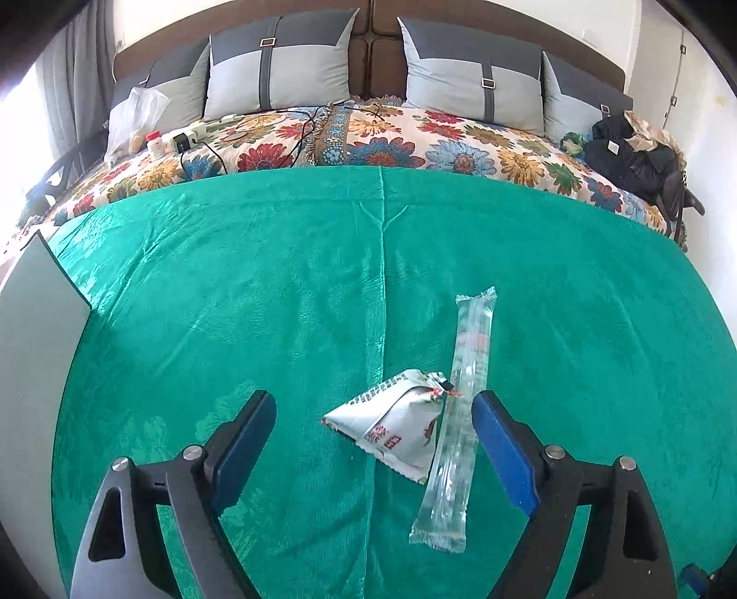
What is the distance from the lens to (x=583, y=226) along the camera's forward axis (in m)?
0.27

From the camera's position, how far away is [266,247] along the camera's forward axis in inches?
8.35

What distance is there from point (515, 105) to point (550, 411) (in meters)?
1.10

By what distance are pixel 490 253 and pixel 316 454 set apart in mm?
200

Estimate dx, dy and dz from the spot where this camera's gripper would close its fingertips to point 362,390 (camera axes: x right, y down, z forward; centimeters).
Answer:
(-0.5, 0.5, 1.9)

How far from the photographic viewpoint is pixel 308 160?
20.84 inches

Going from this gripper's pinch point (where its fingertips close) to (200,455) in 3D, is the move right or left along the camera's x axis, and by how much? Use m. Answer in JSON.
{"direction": "left", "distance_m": 0.049}

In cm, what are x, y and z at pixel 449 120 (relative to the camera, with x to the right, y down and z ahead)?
(24.7, -62.5, 72.4)

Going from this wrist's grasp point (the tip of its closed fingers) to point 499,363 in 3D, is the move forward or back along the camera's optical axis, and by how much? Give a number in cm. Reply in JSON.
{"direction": "forward", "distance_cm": 3.1}

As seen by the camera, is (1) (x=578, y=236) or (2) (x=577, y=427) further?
(1) (x=578, y=236)

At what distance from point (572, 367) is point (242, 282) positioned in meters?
0.24

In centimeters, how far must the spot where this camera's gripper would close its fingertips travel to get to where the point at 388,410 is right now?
2.0

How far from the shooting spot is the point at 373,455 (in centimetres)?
12.9

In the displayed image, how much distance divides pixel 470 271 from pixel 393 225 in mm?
77

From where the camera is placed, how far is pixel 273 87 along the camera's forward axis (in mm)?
679

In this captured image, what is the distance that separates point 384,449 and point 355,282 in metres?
0.11

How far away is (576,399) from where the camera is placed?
147 mm

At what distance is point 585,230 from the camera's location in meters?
0.27

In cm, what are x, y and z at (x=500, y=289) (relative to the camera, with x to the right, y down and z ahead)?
(9.6, -2.1, 19.8)

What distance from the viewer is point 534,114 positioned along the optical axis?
0.75m

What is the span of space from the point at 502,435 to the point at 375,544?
8.3 cm

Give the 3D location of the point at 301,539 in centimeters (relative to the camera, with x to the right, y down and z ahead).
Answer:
(-3.4, 10.6, 10.1)

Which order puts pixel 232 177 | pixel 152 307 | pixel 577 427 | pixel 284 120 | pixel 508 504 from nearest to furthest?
pixel 508 504
pixel 577 427
pixel 152 307
pixel 232 177
pixel 284 120

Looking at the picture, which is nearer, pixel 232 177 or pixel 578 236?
pixel 578 236

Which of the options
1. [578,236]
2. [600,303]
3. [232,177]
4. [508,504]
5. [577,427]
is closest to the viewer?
[508,504]

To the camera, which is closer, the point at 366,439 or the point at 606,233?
the point at 366,439

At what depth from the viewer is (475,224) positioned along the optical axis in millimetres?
244
